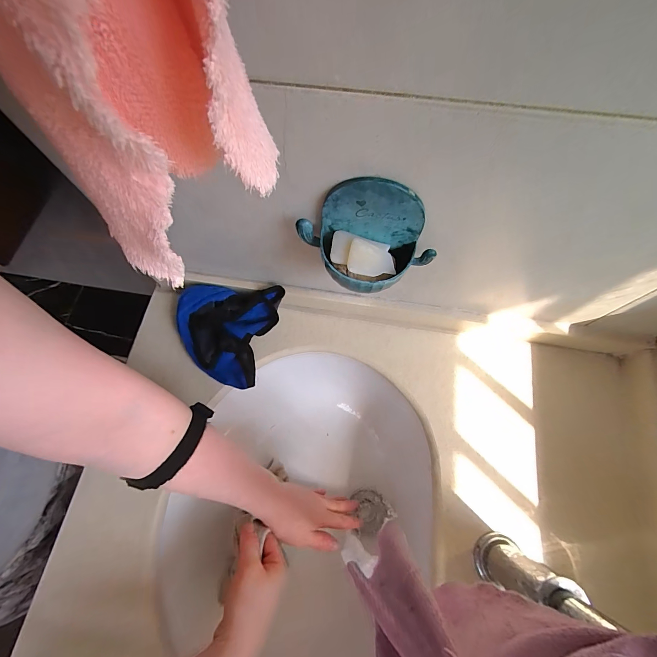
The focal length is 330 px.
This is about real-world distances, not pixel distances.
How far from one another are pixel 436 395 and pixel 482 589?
0.224 meters

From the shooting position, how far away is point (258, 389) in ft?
1.824

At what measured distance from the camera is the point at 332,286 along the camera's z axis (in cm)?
44.9

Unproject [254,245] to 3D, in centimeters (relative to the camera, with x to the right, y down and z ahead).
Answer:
(-8.9, -10.0, 39.3)

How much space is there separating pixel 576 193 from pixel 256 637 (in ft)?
1.526

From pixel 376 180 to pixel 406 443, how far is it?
1.438 ft

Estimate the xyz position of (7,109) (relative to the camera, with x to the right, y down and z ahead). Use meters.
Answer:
(-0.257, -0.176, 0.262)

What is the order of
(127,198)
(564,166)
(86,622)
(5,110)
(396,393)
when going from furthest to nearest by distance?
(396,393) > (86,622) > (5,110) > (564,166) > (127,198)

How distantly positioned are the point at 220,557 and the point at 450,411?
343 mm

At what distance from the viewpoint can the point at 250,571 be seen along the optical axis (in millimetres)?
348

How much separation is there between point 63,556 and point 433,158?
57.7cm

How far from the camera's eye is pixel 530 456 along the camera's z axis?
411 mm

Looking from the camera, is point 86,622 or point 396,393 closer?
point 86,622

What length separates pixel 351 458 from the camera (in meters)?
0.572

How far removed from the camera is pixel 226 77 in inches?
3.32

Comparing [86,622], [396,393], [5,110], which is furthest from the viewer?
[396,393]

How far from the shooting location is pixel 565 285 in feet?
1.137

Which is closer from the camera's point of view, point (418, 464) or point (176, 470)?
point (176, 470)

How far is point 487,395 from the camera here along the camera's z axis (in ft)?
1.440

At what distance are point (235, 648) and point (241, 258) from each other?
404 mm

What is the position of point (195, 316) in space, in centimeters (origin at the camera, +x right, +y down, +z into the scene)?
(-18.5, -1.7, 45.3)

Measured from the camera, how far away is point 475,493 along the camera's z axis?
0.402 meters

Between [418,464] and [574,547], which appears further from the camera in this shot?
[418,464]
